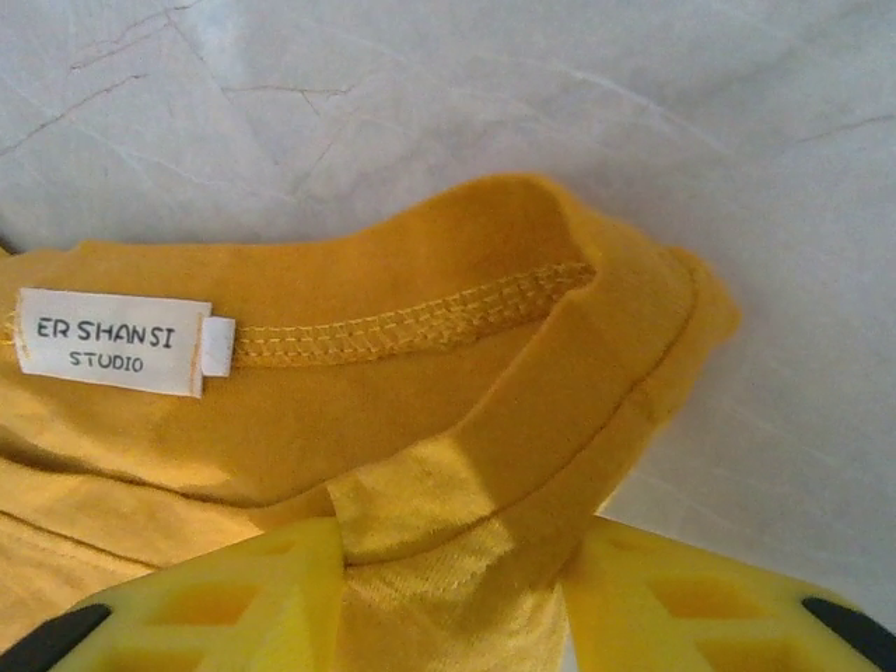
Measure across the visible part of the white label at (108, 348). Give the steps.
Actual size ~ 1.6 cm
Endpoints: (105, 384), (114, 295)
Size in the image = sqrt((114 - 105)**2 + (384 - 295)**2) = 89 px
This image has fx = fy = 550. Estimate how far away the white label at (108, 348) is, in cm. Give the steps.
Depth = focal length * actual size / size in the image = 550 * 1.6 / 89 = 9.9 cm
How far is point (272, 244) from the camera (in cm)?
10.8
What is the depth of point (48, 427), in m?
0.107
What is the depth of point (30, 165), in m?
0.127
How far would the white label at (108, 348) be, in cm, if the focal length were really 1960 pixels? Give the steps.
Depth = focal length * actual size / size in the image = 1960 * 1.6 / 89 = 35.2 cm
